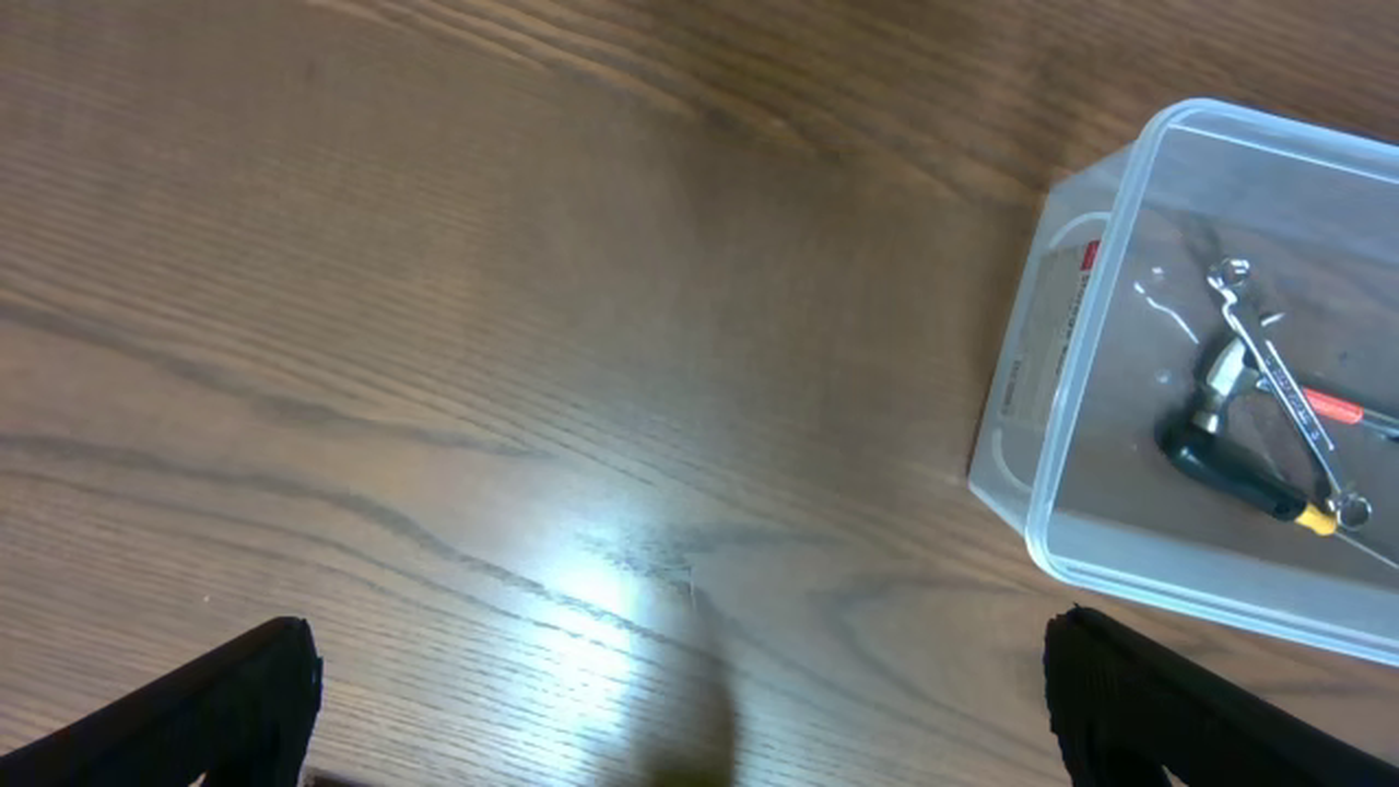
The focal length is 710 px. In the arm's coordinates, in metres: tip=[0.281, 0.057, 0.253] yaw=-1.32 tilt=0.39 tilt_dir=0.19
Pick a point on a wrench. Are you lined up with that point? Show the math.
Wrench: at (1279, 372)
Going straight down, the gripper lands at: (688, 428)
Offset right in the image ≈ 0.300 m
Offset up in the image ≈ 0.032 m
Image right, in the arm's axes = (cos(yaw), sin(yaw)) = (cos(-1.32), sin(-1.32)) = (0.248, -0.969)
Image up, in the arm's axes = (-sin(yaw), cos(yaw)) = (0.969, 0.248)
Move = offset right * image right + offset up * image up = 0.300 * (0.248, -0.969) + 0.032 * (0.969, 0.248) = (0.105, -0.283) m
New position = tip + move = (0.281, 0.057) + (0.105, -0.283) = (0.386, -0.226) m
Length of the move = sqrt(0.105^2 + (-0.283)^2) = 0.302 m
Lined up (within 0.02 m)? 0.302 >= 0.02, so no
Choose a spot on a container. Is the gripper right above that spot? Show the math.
Container: at (1050, 416)
Going straight down, the gripper lands at: (688, 428)
Offset right in the image ≈ 0.133 m
Offset up in the image ≈ 0.017 m
Image right, in the arm's axes = (cos(yaw), sin(yaw)) = (cos(-1.32), sin(-1.32)) = (0.248, -0.969)
Image up, in the arm's axes = (-sin(yaw), cos(yaw)) = (0.969, 0.248)
Move = offset right * image right + offset up * image up = 0.133 * (0.248, -0.969) + 0.017 * (0.969, 0.248) = (0.049, -0.125) m
New position = tip + move = (0.281, 0.057) + (0.049, -0.125) = (0.330, -0.068) m
Length of the move = sqrt(0.049^2 + (-0.125)^2) = 0.134 m
Lined up (within 0.02 m)? 0.134 >= 0.02, so no
